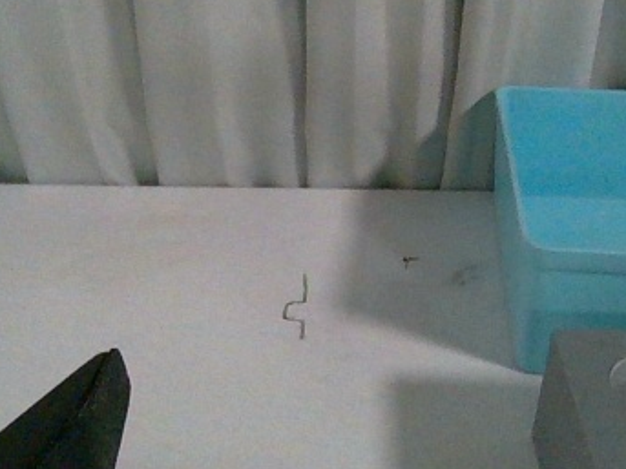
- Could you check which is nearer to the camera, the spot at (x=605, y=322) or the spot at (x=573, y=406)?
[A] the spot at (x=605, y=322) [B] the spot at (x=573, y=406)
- B
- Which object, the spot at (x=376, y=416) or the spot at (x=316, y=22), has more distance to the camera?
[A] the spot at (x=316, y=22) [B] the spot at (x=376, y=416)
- A
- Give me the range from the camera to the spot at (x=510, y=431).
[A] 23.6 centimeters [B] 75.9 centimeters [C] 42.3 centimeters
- C
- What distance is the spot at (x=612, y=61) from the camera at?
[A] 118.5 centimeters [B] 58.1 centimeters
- B
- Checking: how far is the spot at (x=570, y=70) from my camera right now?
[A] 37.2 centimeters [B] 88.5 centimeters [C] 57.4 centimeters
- C
